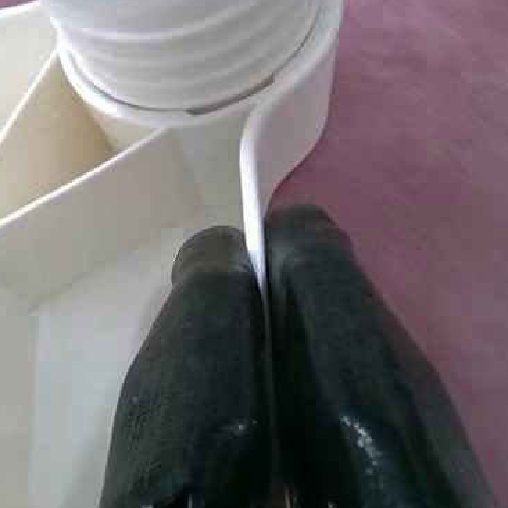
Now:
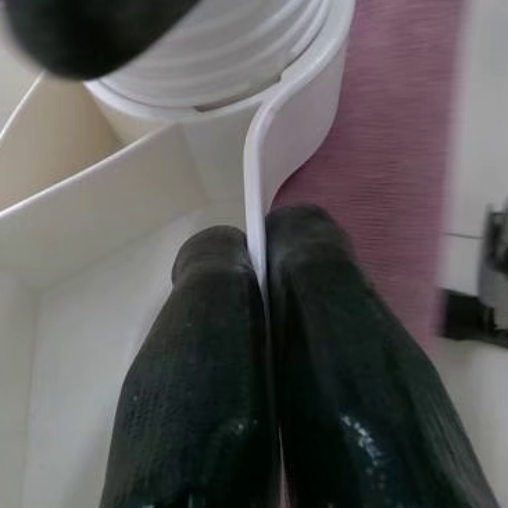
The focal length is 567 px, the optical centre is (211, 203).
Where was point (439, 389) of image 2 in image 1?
on the gripper
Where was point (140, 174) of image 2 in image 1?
moved
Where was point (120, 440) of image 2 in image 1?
on the gripper
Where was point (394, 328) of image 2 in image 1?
on the gripper
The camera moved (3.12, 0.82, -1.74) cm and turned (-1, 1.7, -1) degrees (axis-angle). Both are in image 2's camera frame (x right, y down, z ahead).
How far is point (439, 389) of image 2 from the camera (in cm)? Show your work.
Match in image 1: it moves with the camera, so can't triangulate
Depth by eye ≈ 6.3 cm
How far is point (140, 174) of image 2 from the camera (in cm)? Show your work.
Match in image 1: it moved, so can't triangulate
Depth by eye ≈ 13.6 cm
